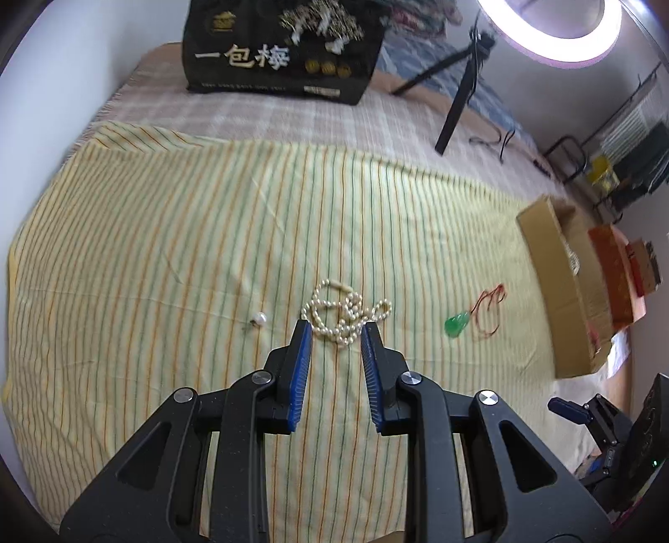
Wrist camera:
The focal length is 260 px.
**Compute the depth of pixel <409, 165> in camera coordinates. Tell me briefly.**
The depth is 0.264 m.

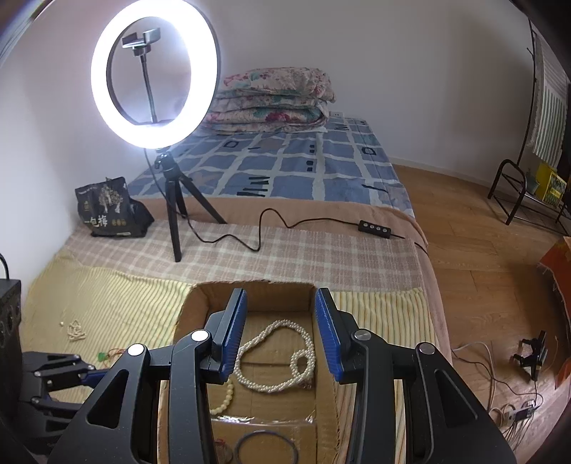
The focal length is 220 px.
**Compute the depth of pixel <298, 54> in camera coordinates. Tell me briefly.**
The depth is 1.017 m.

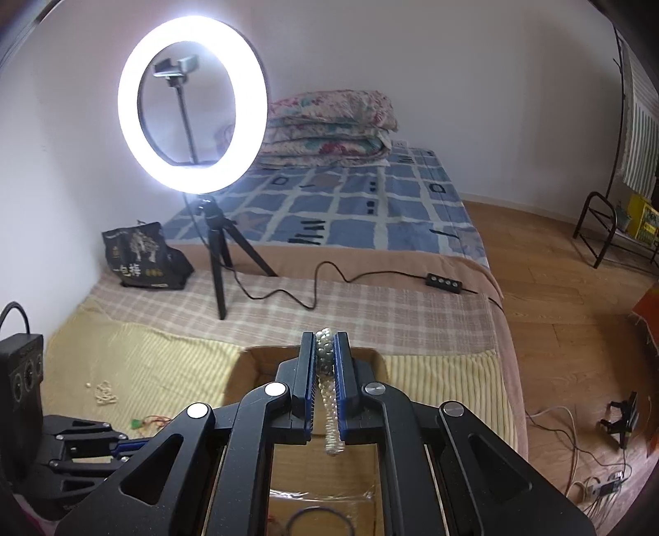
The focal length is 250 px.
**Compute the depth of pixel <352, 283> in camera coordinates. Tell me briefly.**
The depth is 0.450 m.

